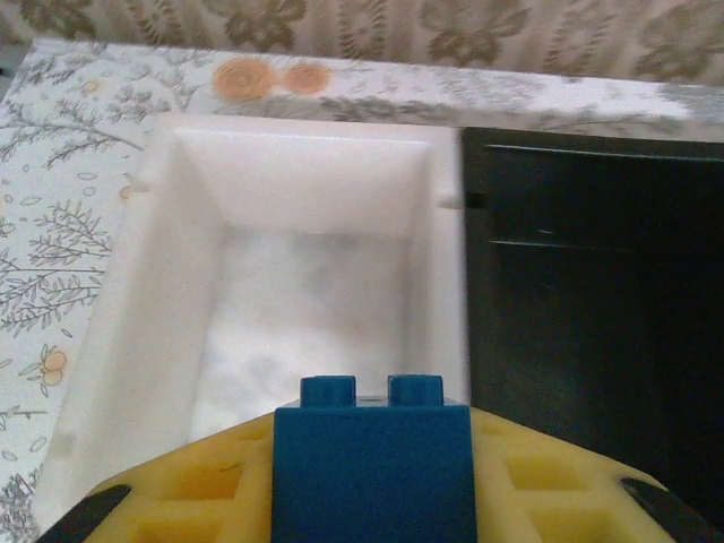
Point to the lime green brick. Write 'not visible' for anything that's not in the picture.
not visible
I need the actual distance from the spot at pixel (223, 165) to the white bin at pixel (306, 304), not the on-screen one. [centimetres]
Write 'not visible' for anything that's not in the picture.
Approx. 7.8 centimeters
